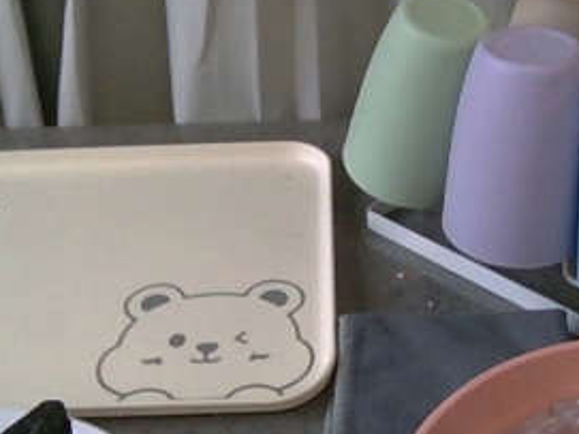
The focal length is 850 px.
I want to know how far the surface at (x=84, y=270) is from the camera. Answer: 54.0 cm
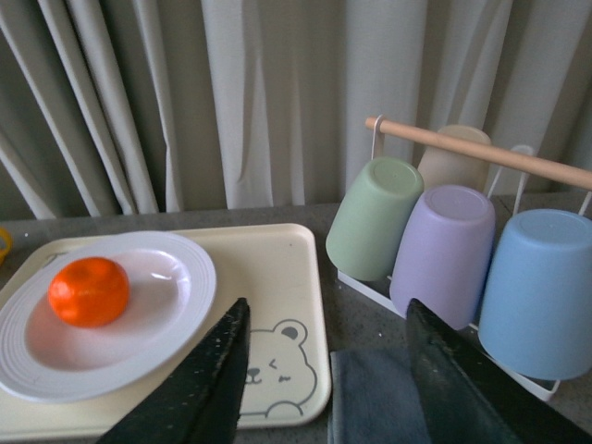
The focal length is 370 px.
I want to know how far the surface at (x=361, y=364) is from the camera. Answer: 32.6 cm
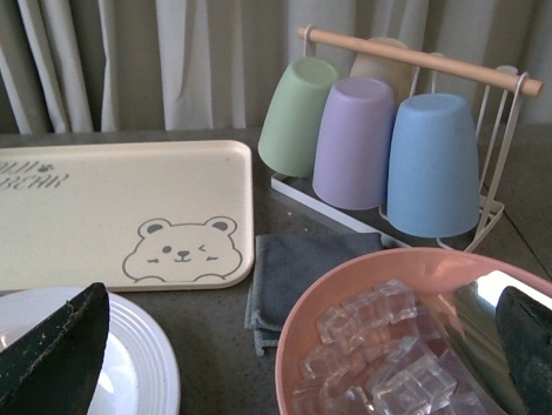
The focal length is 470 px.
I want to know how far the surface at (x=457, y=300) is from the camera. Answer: 32.1 cm
